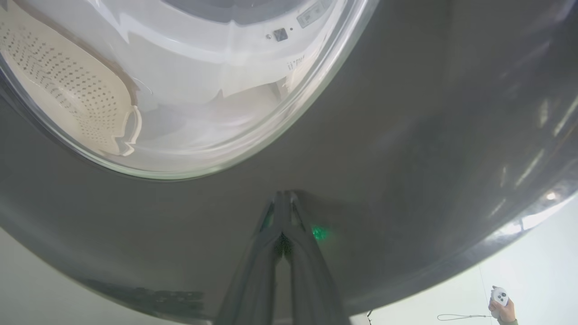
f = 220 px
[request] What distance is the spot at (54, 29) from the camera at? Reply in plain English.
[reply] The z-distance from the camera to the spot at (54, 29) is 32.0 centimetres.
[request] Estimate the camera's range to the spot at (287, 33). Reply in plain English.
[reply] From where the picture was taken, the spot at (287, 33) is about 38.7 centimetres away.
[request] Distance of the spot at (298, 11) from the lens? Reply in plain English.
[reply] The spot at (298, 11) appears at a camera distance of 35.1 centimetres.
